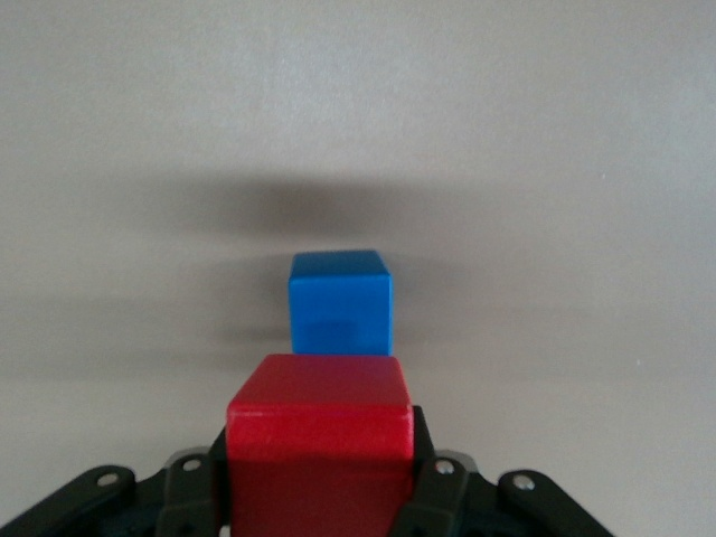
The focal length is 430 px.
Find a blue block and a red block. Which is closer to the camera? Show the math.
Blue block: at (339, 303), depth ~ 20.9 cm
Red block: at (318, 437), depth ~ 12.5 cm
Comparison: 12.5 < 20.9
Closer to the camera: red block
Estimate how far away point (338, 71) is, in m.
0.223
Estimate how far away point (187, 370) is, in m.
0.261
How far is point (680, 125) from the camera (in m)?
0.248
